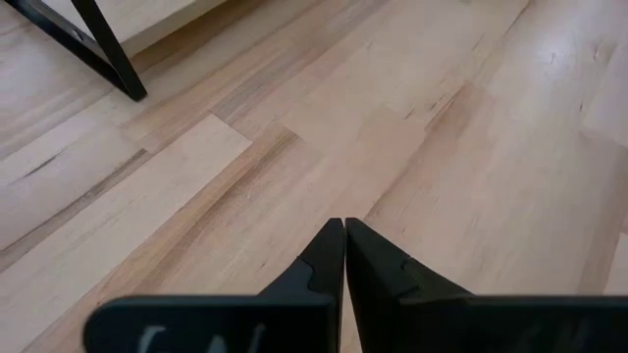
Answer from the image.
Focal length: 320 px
> Please tell me the depth of the spot at 577,294 as seen from the camera.
Options: 0.314 metres | 0.189 metres | 0.114 metres | 0.519 metres
0.189 metres
> The spot at 261,68 — depth?
Options: 0.264 metres | 0.730 metres | 0.439 metres | 0.159 metres
0.264 metres
> How far does the camera sit from the spot at 520,103?
Options: 0.418 metres | 0.662 metres | 0.263 metres
0.263 metres
